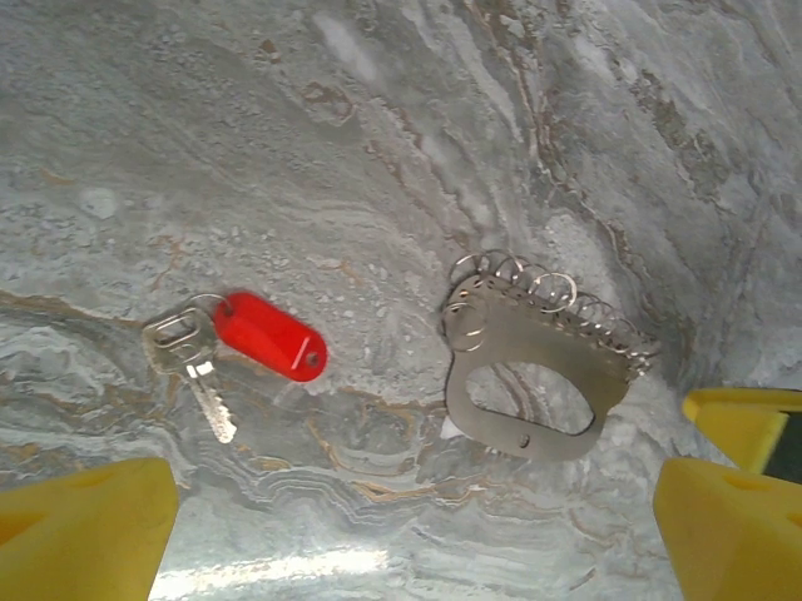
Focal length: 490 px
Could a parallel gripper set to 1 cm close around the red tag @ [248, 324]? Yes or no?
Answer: No.
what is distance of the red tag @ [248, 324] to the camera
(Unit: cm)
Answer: Its depth is about 18.5 cm.
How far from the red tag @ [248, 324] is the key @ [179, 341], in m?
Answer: Best guess: 0.025 m.
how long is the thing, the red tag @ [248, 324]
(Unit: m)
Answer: close to 0.048 m
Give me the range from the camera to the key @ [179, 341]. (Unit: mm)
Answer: Roughly 178 mm.
